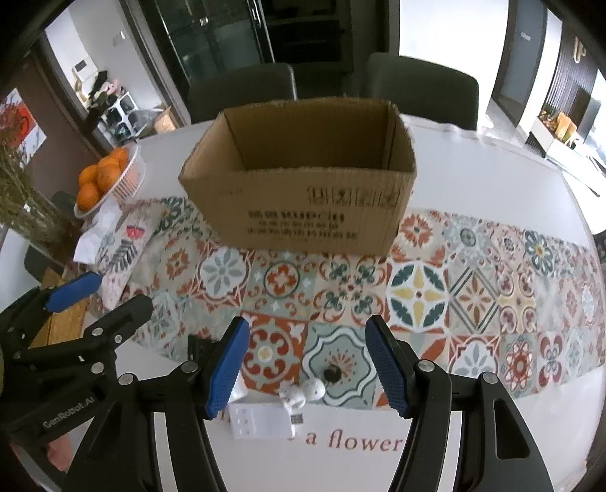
Q: What depth would a depth sensor at the camera report for the spot at pixel (288,357)?
A: 10.5 inches
Q: What depth would a depth sensor at the camera report for the spot at pixel (489,172)?
A: 13.8 inches
Q: What depth would a depth sensor at the camera report for the spot at pixel (469,310)?
A: 10.0 inches
